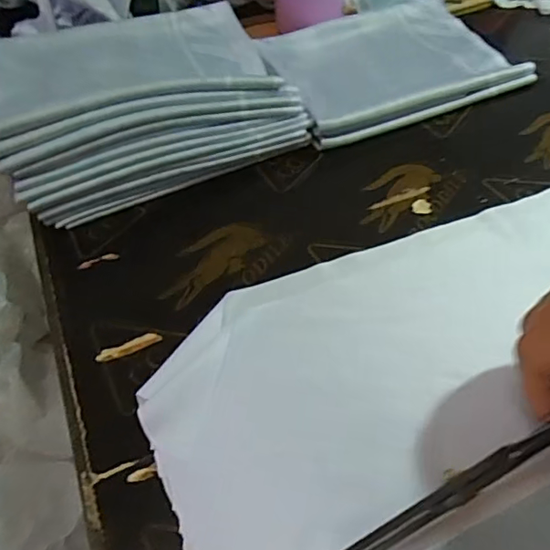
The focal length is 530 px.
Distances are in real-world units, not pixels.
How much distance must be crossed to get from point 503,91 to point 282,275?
374mm

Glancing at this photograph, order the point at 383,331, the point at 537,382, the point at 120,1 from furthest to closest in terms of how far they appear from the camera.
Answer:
the point at 120,1, the point at 383,331, the point at 537,382

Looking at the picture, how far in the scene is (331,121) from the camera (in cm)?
55.5

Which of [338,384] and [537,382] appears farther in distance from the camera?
[338,384]

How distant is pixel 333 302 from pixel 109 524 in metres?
0.223

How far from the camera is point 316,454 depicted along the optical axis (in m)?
0.358

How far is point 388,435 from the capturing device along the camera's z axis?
1.198 feet

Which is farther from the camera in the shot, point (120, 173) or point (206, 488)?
point (120, 173)

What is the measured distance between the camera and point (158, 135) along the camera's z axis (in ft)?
1.626

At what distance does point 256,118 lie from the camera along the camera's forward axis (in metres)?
0.530

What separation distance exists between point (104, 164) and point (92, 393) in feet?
0.694

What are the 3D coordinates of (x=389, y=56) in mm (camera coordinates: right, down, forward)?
(148, -283, 670)

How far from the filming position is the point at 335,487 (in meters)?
0.342

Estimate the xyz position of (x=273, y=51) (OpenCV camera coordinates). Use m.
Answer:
(-0.002, -0.279, 0.651)

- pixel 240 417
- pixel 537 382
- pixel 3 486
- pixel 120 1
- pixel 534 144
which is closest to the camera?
pixel 537 382

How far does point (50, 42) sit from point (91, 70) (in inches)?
3.03

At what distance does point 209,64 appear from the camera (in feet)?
1.891

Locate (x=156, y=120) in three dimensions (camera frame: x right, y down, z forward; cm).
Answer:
(-10.9, -14.2, 48.7)

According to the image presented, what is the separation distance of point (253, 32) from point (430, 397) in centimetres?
60.4

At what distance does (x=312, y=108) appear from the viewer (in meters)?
0.561

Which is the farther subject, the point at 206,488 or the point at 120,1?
the point at 120,1

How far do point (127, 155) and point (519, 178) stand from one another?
38.6cm

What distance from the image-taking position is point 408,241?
47.5 centimetres
